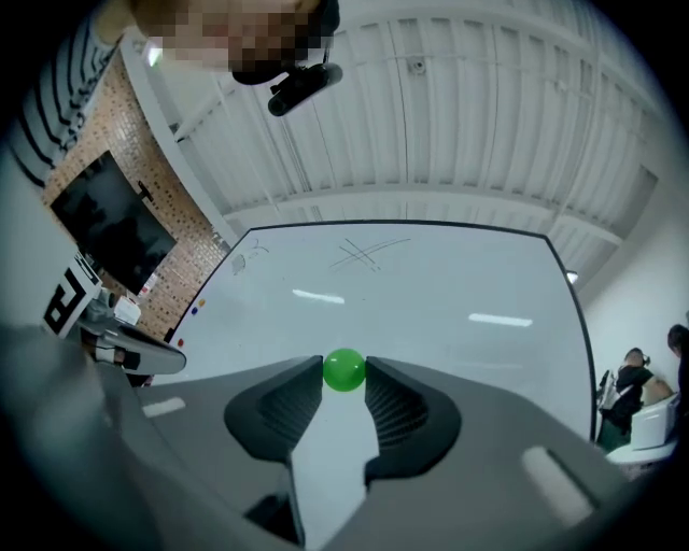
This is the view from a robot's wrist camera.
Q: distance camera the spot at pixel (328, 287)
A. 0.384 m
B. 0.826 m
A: A.
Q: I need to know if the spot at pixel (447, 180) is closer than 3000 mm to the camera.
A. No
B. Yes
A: B.
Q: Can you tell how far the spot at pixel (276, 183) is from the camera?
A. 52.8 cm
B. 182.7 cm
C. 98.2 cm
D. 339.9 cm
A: B.
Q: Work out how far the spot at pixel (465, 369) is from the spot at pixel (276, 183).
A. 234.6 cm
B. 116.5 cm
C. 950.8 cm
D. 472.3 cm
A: A.
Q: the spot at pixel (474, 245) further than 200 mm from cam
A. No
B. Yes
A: B.
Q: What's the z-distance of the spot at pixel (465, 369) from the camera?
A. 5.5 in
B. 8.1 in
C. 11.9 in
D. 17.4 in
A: B.
